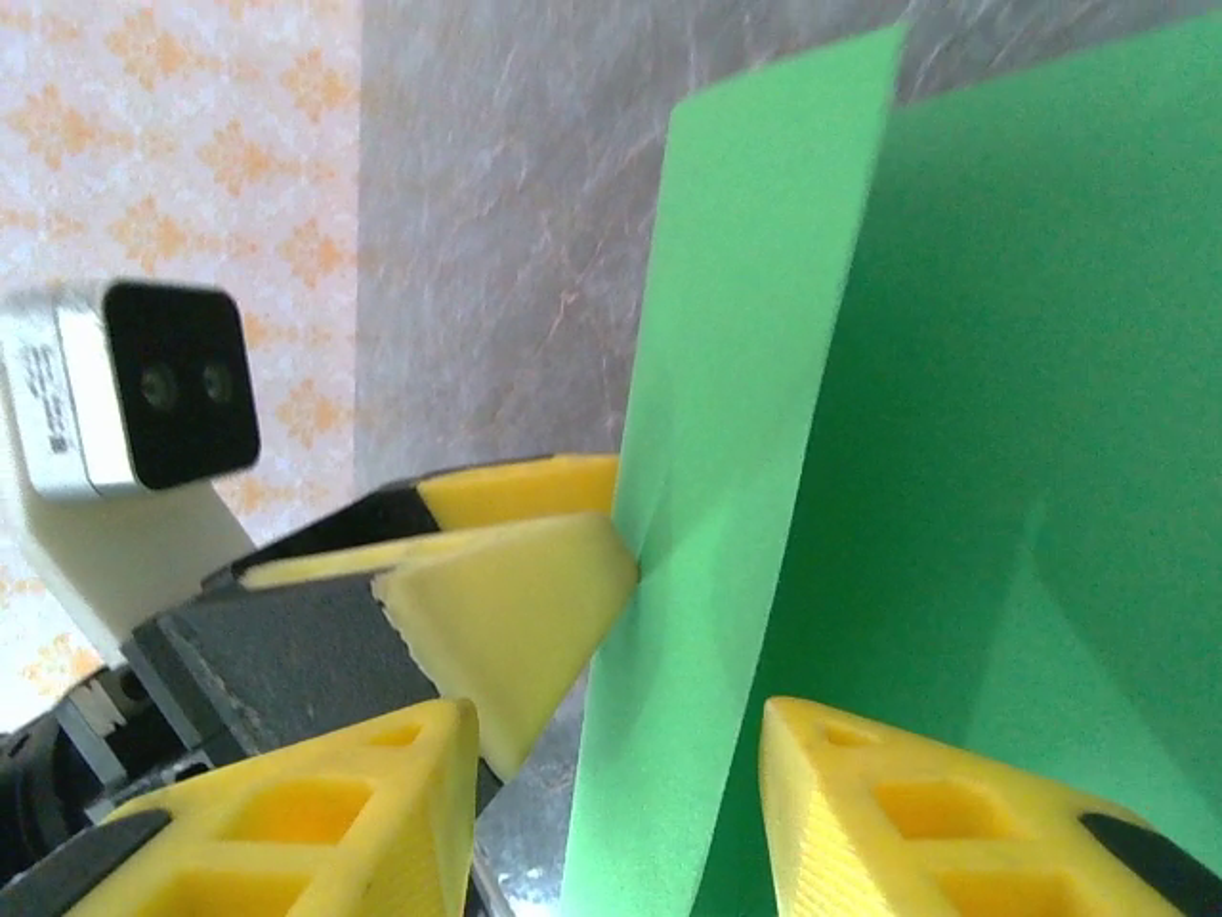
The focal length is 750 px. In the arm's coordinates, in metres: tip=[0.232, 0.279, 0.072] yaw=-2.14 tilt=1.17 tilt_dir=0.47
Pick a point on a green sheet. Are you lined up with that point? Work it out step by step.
Green sheet: at (999, 583)
Where the gripper would land, going straight down: (914, 682)
Offset right in the picture: about 0.014 m
Offset up in the picture: about 0.017 m
Picture right, in the arm's axes = (cos(yaw), sin(yaw)) = (cos(-2.14), sin(-2.14)) = (-0.539, -0.842)
Picture up, in the arm's axes = (-sin(yaw), cos(yaw)) = (0.842, -0.539)
Move = offset right * picture right + offset up * picture up = 0.014 * (-0.539, -0.842) + 0.017 * (0.842, -0.539) = (0.007, -0.021) m
Goal = tip + move = (0.232, 0.279) + (0.007, -0.021) = (0.239, 0.258) m
Length of the move = sqrt(0.007^2 + (-0.021)^2) = 0.022 m
Lined up (within 0.02 m)? 0.022 >= 0.02, so no
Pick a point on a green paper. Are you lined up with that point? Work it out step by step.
Green paper: at (760, 201)
Where the gripper would land, going straight down: (914, 682)
Offset right in the picture: about -0.002 m
Offset up in the picture: about 0.072 m
Picture right, in the arm's axes = (cos(yaw), sin(yaw)) = (cos(-2.14), sin(-2.14)) = (-0.539, -0.842)
Picture up, in the arm's axes = (-sin(yaw), cos(yaw)) = (0.842, -0.539)
Move = offset right * picture right + offset up * picture up = -0.002 * (-0.539, -0.842) + 0.072 * (0.842, -0.539) = (0.062, -0.037) m
Goal = tip + move = (0.232, 0.279) + (0.062, -0.037) = (0.294, 0.242) m
Length of the move = sqrt(0.062^2 + (-0.037)^2) = 0.072 m
Lined up (within 0.02 m)? 0.072 >= 0.02, so no
